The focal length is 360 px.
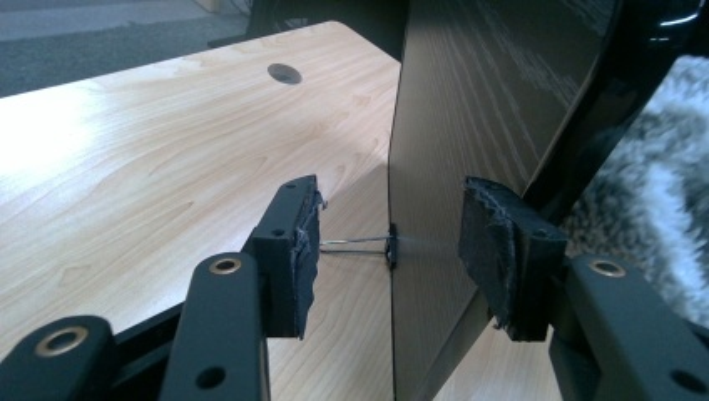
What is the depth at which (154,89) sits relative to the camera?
399mm

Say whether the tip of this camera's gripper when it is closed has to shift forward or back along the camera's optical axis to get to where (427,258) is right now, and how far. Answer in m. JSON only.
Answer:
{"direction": "forward", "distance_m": 0.100}

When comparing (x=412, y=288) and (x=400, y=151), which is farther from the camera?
(x=400, y=151)

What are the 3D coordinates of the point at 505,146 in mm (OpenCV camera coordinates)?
(41, -15, 98)

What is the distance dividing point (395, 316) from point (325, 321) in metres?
0.059

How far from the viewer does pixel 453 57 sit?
18.4 cm

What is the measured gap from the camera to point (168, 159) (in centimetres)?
34.4

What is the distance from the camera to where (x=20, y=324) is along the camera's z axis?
0.224 m

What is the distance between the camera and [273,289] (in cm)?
8.1

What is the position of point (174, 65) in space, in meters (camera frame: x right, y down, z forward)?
(-0.217, -0.163, 0.436)

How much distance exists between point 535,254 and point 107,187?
337 mm

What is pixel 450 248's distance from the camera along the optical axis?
168 millimetres

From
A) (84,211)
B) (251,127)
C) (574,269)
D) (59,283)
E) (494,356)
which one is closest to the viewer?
(574,269)

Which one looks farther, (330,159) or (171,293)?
(330,159)

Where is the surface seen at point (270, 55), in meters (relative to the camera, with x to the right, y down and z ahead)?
(-0.123, -0.211, 0.528)

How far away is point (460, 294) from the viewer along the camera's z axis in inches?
5.38

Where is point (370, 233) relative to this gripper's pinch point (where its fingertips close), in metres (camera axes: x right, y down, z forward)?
(0.007, 0.032, 0.266)

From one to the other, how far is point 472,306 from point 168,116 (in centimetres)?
37.3

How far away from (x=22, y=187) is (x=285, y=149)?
0.228m

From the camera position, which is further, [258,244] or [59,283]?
[59,283]

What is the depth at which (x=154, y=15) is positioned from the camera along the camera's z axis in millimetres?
1631

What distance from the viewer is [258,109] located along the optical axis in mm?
440

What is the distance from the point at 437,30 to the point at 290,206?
185 millimetres

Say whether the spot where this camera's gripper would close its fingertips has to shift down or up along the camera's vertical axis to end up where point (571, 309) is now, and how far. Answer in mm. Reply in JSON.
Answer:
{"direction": "down", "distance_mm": 18}

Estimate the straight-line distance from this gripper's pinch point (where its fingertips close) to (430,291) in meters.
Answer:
0.103

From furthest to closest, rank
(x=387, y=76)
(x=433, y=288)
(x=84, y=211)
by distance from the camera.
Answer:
(x=387, y=76) → (x=84, y=211) → (x=433, y=288)

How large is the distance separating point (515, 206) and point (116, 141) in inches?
14.46
